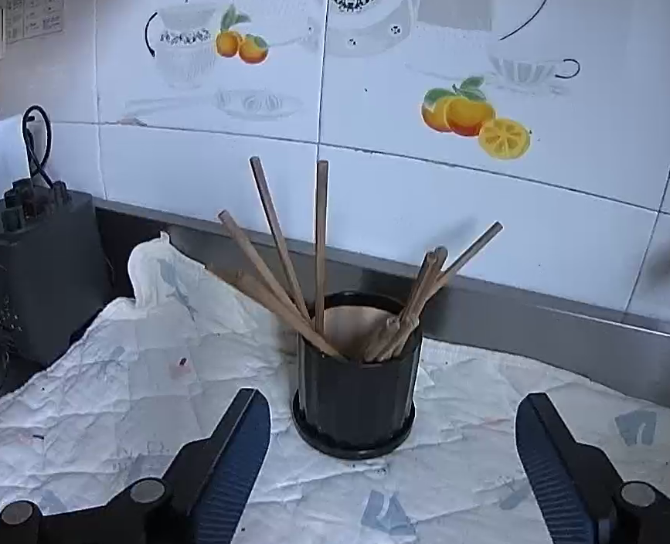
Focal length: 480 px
**depth from camera for the holder located at (353, 394)
No need to be exact.**
363 mm.

**For this image, is the spot at pixel (472, 304) less than 900 mm away from the camera? Reply YES or NO.**
YES.

**Which is closest to the camera between the spot at pixel (211, 273) and the spot at pixel (505, 181)?**
The spot at pixel (505, 181).

**Quick one: depth of the spot at pixel (1, 447)? No need to be exact.**
357 mm.

**is the spot at pixel (642, 350) behind the spot at pixel (96, 233) depth-wise
Reply YES or NO.**
NO.

**Find the depth of the spot at pixel (396, 162). No need to be exact.**
439 mm.

